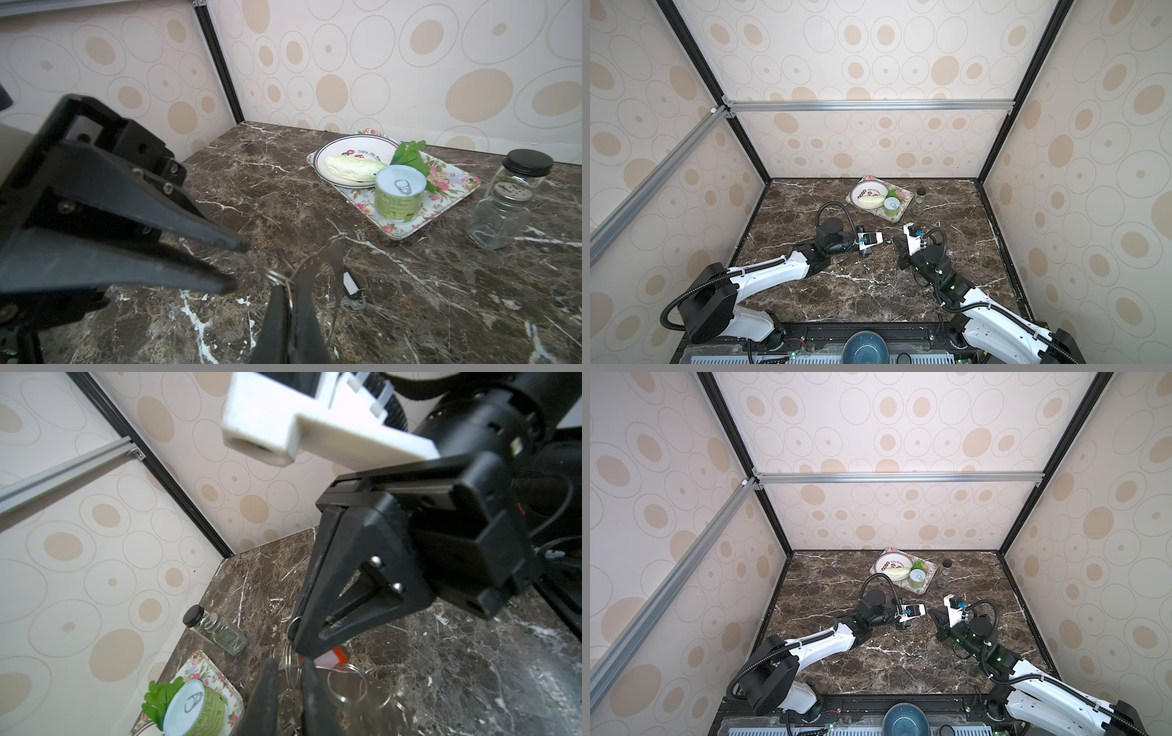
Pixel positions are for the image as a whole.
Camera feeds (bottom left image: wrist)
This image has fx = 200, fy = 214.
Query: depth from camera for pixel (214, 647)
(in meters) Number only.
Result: 0.469
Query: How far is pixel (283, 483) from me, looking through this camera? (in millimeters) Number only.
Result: 620
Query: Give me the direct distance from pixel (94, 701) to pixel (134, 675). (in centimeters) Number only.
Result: 7.5
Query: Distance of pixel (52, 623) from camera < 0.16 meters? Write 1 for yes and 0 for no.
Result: 0
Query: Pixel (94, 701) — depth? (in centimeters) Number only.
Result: 41.9
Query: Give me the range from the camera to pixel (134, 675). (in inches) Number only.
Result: 19.2
